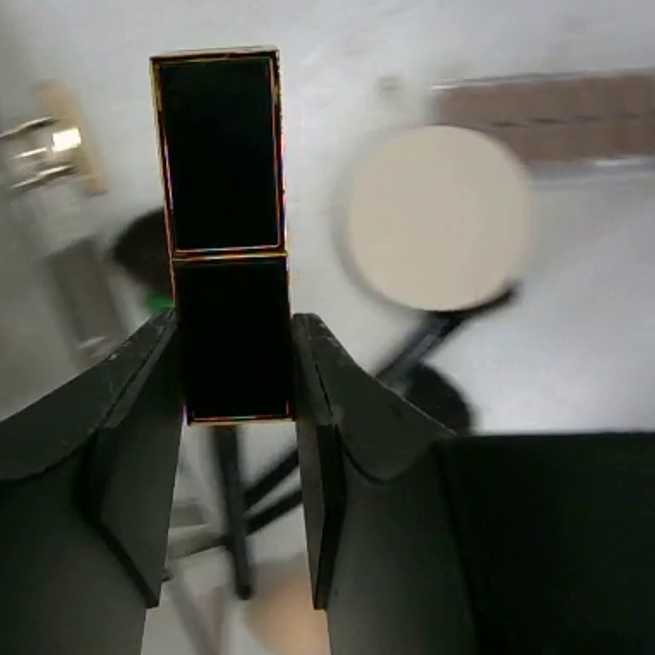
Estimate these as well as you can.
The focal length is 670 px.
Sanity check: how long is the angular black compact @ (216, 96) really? 0.073 m end to end.
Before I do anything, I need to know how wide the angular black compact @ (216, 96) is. About 0.022 m.
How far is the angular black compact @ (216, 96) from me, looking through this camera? Roughly 0.120 m.
